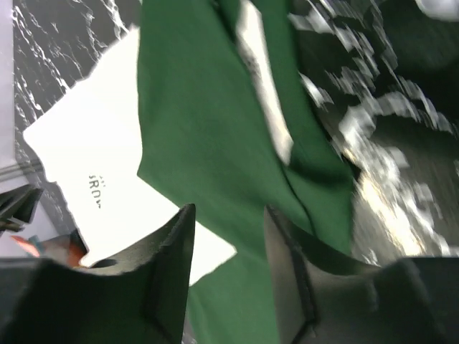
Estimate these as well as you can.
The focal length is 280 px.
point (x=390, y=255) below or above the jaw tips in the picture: Below.
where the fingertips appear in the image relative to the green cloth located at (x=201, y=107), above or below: Below.
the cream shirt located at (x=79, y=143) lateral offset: 257 mm left.
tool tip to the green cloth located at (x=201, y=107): 141 mm.
